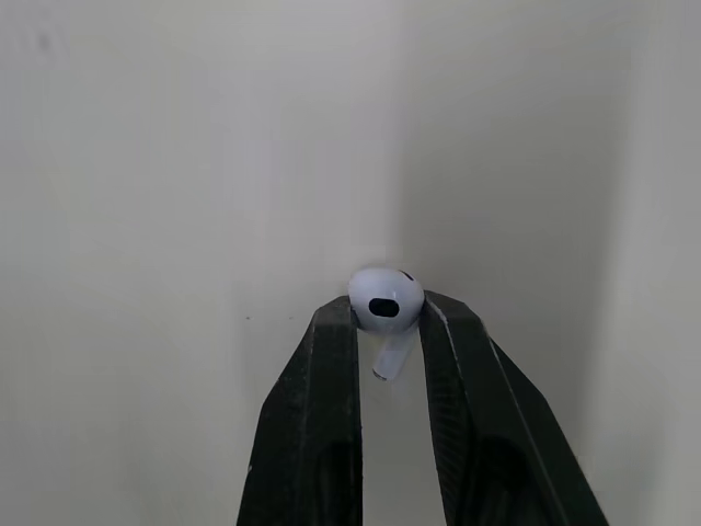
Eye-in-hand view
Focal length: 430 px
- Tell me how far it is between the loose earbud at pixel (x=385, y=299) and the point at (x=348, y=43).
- 5.2 centimetres.
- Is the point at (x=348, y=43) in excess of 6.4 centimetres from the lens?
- Yep.
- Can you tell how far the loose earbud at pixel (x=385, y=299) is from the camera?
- 8.9 centimetres.
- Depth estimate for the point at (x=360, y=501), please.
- 6.3 centimetres.
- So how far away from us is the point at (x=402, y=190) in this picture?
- 9.3 centimetres.
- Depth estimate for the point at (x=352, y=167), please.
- 9.2 centimetres.
